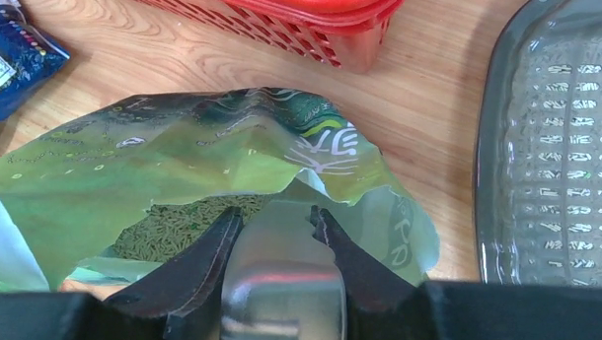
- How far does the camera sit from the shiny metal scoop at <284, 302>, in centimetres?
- 8.0 centimetres or so.
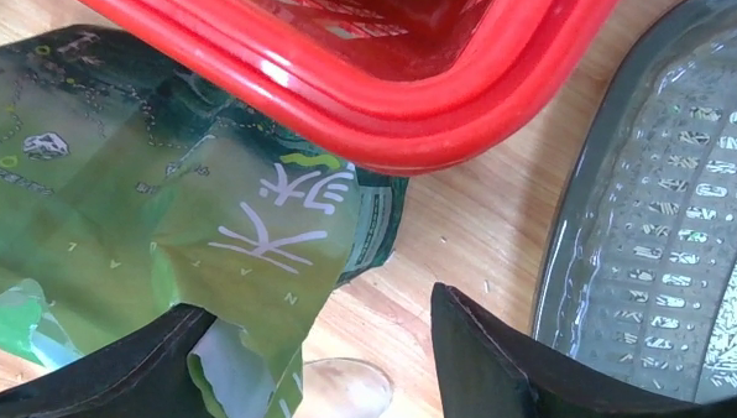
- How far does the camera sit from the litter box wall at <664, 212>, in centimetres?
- 23.3 centimetres or so.
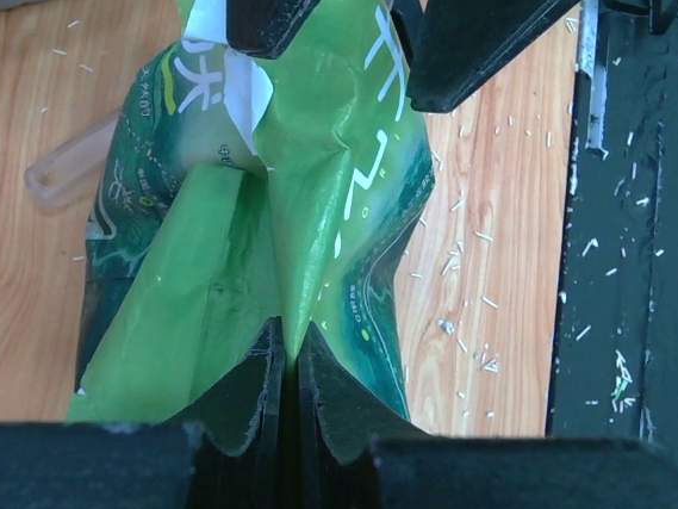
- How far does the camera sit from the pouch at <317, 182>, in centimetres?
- 12.4 centimetres or so.
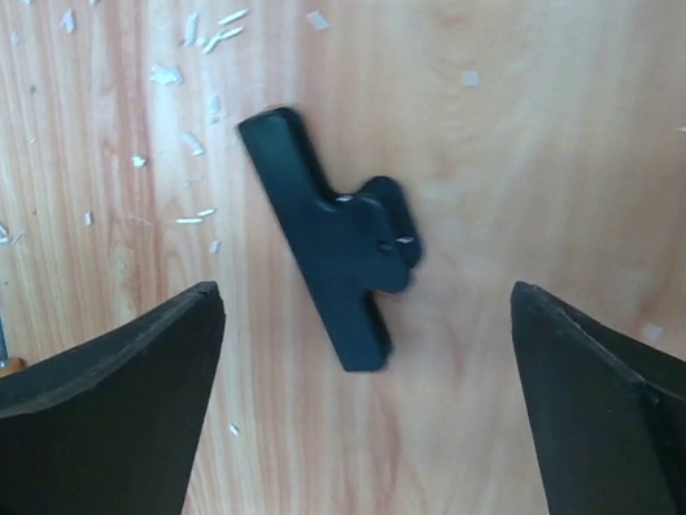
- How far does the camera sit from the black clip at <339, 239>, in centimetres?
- 18.7 centimetres or so.
